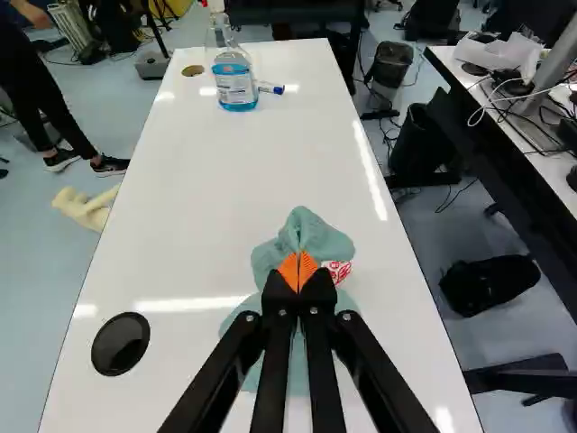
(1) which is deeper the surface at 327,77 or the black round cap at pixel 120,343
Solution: the surface at 327,77
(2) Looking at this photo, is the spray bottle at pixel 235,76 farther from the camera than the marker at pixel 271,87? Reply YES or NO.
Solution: NO
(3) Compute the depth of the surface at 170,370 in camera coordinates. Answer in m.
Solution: 0.310 metres
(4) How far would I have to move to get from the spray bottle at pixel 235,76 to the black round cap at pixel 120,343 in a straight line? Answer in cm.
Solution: 61.1 centimetres
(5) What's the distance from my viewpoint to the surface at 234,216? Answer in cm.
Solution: 44.1 centimetres
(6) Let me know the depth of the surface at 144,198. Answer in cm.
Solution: 46.7 centimetres
